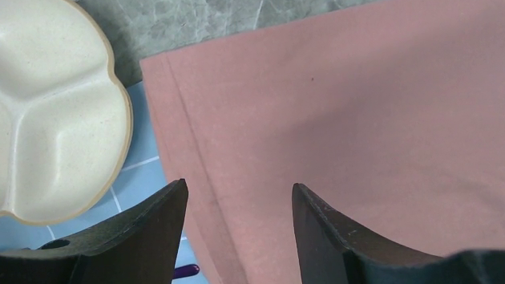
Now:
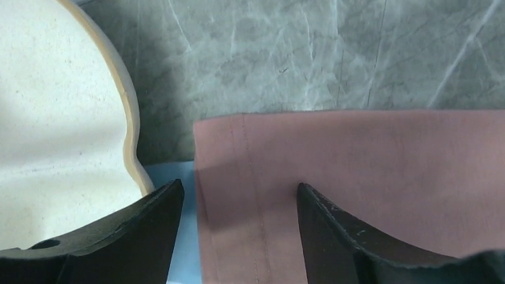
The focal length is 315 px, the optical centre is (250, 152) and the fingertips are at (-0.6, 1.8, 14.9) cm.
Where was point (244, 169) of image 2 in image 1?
[171, 81]
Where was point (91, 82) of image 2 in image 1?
[79, 47]
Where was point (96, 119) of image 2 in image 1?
[85, 66]
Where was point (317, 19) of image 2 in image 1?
out of view
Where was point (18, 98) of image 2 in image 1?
[29, 66]
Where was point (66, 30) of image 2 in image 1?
[60, 19]
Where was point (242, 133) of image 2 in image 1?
[167, 62]
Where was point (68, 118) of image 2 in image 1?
[66, 71]
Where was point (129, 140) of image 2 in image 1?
[110, 64]
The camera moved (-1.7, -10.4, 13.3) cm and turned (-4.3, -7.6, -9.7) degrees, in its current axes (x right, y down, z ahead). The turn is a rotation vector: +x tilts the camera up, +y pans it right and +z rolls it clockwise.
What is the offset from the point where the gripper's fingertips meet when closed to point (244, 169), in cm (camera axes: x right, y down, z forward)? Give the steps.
Match in image 1: (171, 81)
Lens distortion: small
With the camera's turn undone = (171, 81) rotated by (4.3, 7.6, 9.7) degrees = (228, 49)
Disparity in y = 49 - 169 = -120 px
Pixels from centre = 49 - 152 = -103 px
Depth = (focal length × move down - pixels from centre × move ahead) / disparity = (315 × (-10.4) - (-103) × 13.3) / (-120) = (-3276 - (-1369.9)) / (-120) = -1906.1 / (-120) = 15.9 cm
Right of the camera = (x - centre x) × depth / focal length = (244 - 250) × 15.9 / 315 = -0.3 cm
Down from the camera = (y - centre y) × depth / focal length = (169 - 152) × 15.9 / 315 = 0.9 cm
From the fingertips = (right, down, depth) - fingertips = (-0.3, 0.9, 15.9) - (-0.6, 1.8, 14.9) = (0.3, -0.9, 1.0) cm
Between the fingers? maybe
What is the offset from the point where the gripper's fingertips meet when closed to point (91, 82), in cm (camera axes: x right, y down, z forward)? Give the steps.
Match in image 1: (79, 47)
Lens distortion: small
With the camera's turn undone = (79, 47) rotated by (4.3, 7.6, 9.7) degrees = (146, 3)
Disparity in y = 3 - 82 = -79 px
Pixels from centre = 3 - 152 = -149 px
Depth = (focal length × move down - pixels from centre × move ahead) / disparity = (315 × (-10.4) - (-149) × 13.3) / (-79) = (-3276 - (-1981.7)) / (-79) = -1294.3 / (-79) = 16.4 cm
Right of the camera = (x - centre x) × depth / focal length = (91 - 250) × 16.4 / 315 = -8.3 cm
Down from the camera = (y - centre y) × depth / focal length = (82 - 152) × 16.4 / 315 = -3.6 cm
From the fingertips = (right, down, depth) - fingertips = (-8.3, -3.6, 16.4) - (-0.6, 1.8, 14.9) = (-7.7, -5.4, 1.5) cm
Between the fingers? no
